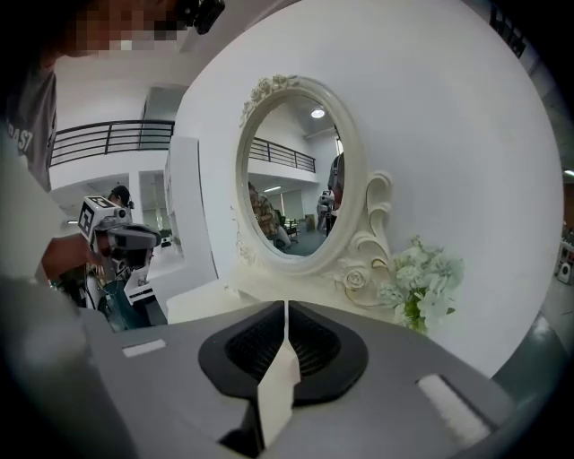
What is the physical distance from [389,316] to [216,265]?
128.3 centimetres

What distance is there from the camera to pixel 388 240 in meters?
0.247

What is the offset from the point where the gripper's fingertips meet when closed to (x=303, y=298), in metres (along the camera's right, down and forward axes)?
(0.060, 0.165, 0.313)

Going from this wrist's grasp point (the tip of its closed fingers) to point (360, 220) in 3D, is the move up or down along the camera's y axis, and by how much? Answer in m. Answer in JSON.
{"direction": "up", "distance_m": 0.080}

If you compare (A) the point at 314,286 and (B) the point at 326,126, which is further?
(A) the point at 314,286

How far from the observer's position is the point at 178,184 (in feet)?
2.985

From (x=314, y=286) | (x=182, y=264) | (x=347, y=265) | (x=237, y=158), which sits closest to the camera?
(x=347, y=265)

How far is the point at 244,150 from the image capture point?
1.711ft

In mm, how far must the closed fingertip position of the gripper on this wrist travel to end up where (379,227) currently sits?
258

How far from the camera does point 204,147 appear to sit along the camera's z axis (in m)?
0.884

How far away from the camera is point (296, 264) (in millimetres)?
431

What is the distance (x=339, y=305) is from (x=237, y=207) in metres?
0.555

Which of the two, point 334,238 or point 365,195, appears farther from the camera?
point 334,238

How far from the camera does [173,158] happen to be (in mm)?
851

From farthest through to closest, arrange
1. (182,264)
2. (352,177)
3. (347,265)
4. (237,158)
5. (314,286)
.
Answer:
1. (182,264)
2. (237,158)
3. (314,286)
4. (347,265)
5. (352,177)

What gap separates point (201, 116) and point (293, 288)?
1.545 meters

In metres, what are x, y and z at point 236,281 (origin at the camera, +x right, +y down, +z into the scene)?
(-0.234, 0.228, 0.578)

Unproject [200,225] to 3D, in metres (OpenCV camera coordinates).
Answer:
(-0.772, -0.060, 1.081)

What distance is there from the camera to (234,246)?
2.466ft

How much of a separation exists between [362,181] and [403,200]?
0.091 meters

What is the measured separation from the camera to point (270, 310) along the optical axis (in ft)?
0.301

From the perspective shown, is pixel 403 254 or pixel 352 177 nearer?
pixel 403 254

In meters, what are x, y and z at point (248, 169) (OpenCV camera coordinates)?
(-0.172, -0.278, 0.558)

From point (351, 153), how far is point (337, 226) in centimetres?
16.7

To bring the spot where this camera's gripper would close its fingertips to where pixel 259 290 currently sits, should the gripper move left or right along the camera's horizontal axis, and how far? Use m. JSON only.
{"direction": "left", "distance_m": 0.101}

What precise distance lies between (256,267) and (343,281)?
41.1 centimetres

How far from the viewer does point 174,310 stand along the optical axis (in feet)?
1.568
